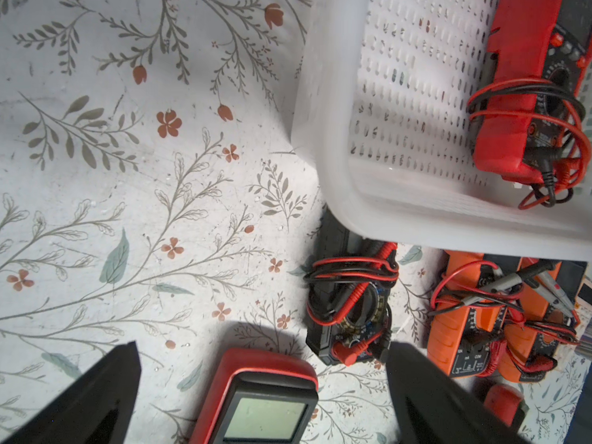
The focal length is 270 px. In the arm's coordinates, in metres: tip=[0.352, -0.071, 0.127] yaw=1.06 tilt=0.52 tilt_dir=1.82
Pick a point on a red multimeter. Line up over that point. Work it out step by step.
Red multimeter: at (261, 401)
Going straight down, the gripper lands at: (202, 262)
Error right in the image ≈ 0.036 m
Error up in the image ≈ -0.097 m
Image right, in the arm's axes = (cos(yaw), sin(yaw)) = (cos(1.06), sin(1.06)) = (0.489, 0.872)
Image up, in the arm's axes = (-sin(yaw), cos(yaw)) = (-0.872, 0.489)
Move = error right × image right + error up × image up = 0.036 × (0.489, 0.872) + (-0.097) × (-0.872, 0.489) = (0.102, -0.016) m
Goal = tip + move = (0.352, -0.071) + (0.102, -0.016) = (0.454, -0.087) m
Length of the move = √(0.102² + (-0.016)²) = 0.103 m
Already lined up (within 0.02 m)? 0.103 ≥ 0.02, so no
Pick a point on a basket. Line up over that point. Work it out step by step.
Basket: at (395, 49)
Going straight down, the gripper lands at: (202, 262)
Error right in the image ≈ 0.166 m
Error up in the image ≈ 0.158 m
Image right, in the arm's axes = (cos(yaw), sin(yaw)) = (cos(1.06), sin(1.06)) = (0.489, 0.872)
Image up, in the arm's axes = (-sin(yaw), cos(yaw)) = (-0.872, 0.489)
Move = error right × image right + error up × image up = 0.166 × (0.489, 0.872) + 0.158 × (-0.872, 0.489) = (-0.057, 0.222) m
Goal = tip + move = (0.352, -0.071) + (-0.057, 0.222) = (0.295, 0.151) m
Length of the move = √((-0.057)² + 0.222²) = 0.229 m
Already lined up (within 0.02 m)? 0.229 ≥ 0.02, so no
